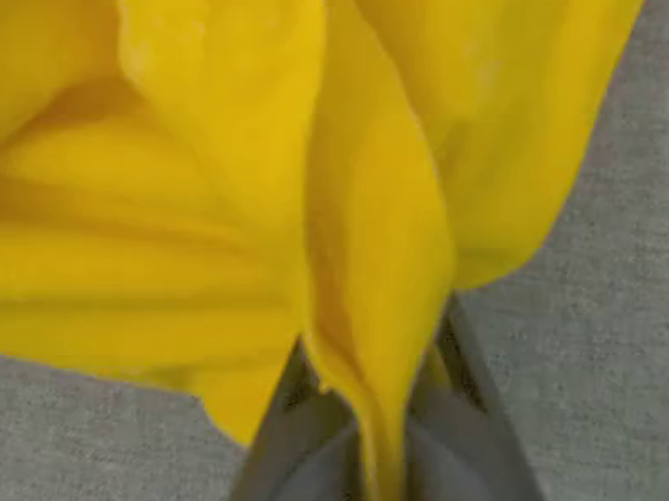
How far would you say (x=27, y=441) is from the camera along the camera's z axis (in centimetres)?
15.1

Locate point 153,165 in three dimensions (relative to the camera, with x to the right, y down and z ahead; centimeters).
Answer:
(-2.8, -1.3, 12.9)

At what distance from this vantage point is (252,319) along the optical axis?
12.8 cm

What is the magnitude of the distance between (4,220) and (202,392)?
1.66 inches

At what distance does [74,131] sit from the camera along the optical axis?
13.2 cm

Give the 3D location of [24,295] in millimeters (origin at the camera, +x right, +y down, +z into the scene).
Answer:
(-48, 7, 133)

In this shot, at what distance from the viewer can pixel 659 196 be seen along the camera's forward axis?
12.9 cm

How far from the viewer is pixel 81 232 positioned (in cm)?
13.2

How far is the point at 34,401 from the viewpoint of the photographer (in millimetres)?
151

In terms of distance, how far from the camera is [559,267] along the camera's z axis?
13.1 centimetres

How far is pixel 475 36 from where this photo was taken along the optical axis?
0.401 ft

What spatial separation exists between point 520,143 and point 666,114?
1.04 inches

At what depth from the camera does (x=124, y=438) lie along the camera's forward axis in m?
0.146

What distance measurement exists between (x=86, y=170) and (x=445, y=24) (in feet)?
0.196

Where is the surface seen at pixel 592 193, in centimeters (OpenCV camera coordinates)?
(4.2, -1.0, 13.2)

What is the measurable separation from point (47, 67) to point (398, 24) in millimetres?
54

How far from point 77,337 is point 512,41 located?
83 mm

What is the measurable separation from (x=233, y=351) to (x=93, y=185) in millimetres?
34
